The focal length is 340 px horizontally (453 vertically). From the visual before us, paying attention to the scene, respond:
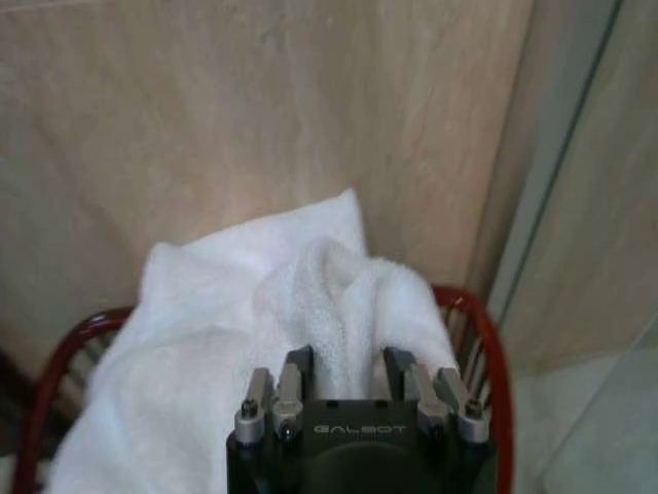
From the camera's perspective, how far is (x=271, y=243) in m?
0.275

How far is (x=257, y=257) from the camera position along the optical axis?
274 mm

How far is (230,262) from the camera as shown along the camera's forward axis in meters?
0.275
